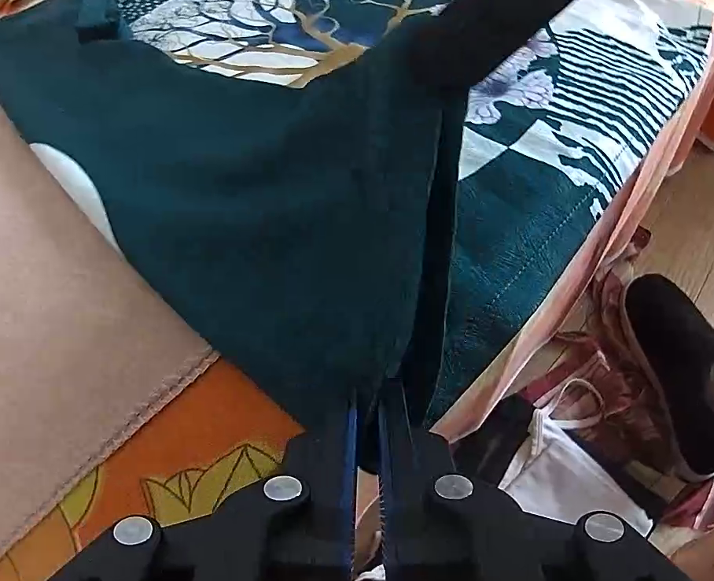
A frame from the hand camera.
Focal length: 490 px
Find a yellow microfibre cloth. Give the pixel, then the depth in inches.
not in the image
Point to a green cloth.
<250, 185>
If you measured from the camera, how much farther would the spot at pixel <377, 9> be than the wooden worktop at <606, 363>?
not in this picture
